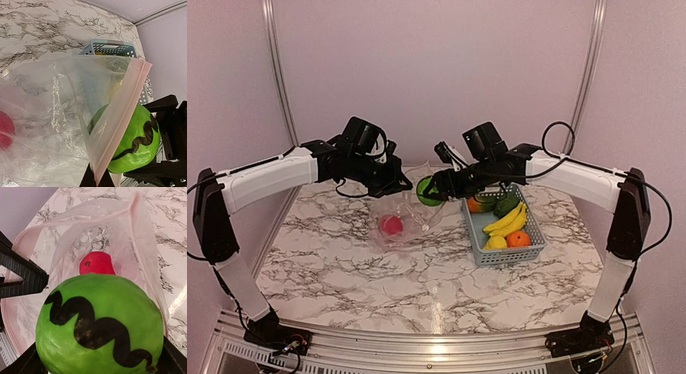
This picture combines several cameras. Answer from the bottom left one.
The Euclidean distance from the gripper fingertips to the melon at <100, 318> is 4.6cm.
